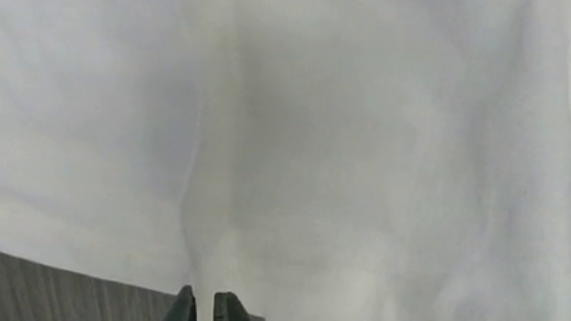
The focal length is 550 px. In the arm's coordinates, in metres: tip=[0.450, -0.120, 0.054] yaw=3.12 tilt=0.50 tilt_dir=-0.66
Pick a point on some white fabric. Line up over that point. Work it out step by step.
White fabric: pixel (406, 88)
Where the gripper would land: (254, 231)
Offset right in the picture ≈ 0.037 m
Offset up in the picture ≈ 0.052 m
Picture right, in the arm's axes = (cos(yaw), sin(yaw)) = (cos(3.12), sin(3.12)) = (-1.000, 0.022)
Picture up, in the arm's axes = (-sin(yaw), cos(yaw)) = (-0.022, -1.000)
Move = offset right * picture right + offset up * picture up = 0.037 * (-1.000, 0.022) + 0.052 * (-0.022, -1.000) = (-0.038, -0.051) m
Target = tip + move = (0.450, -0.120) + (-0.038, -0.051) = (0.412, -0.171) m
Distance to move = sqrt((-0.038)^2 + (-0.051)^2) = 0.064 m
Lined up before moving (within 0.02 m)? 0.064 >= 0.02, so no
